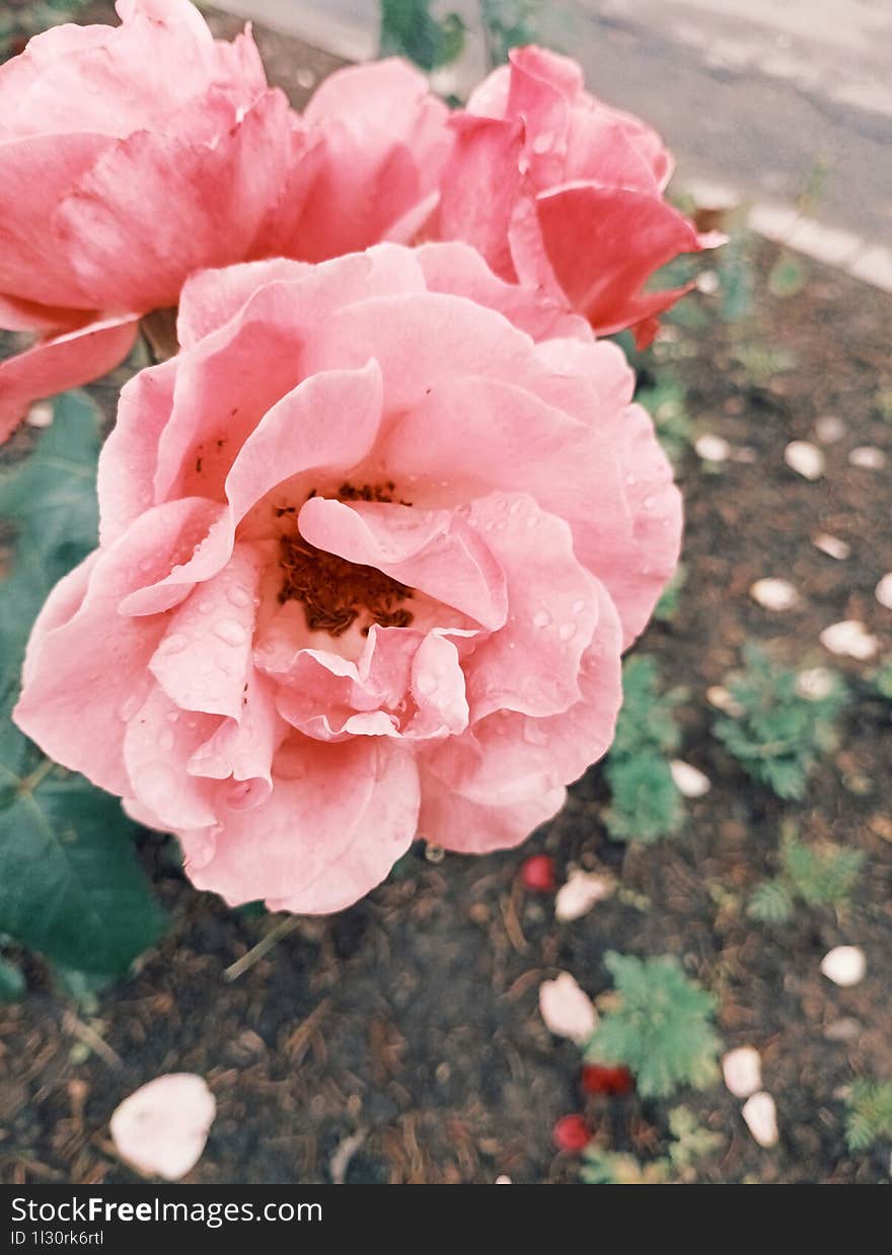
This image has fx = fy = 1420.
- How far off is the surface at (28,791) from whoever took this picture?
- 28.0cm.
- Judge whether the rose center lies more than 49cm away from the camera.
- No.
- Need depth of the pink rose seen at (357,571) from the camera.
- 22.2cm.
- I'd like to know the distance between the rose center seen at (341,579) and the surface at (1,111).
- 8.3cm.
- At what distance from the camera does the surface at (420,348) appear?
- 20.3cm.
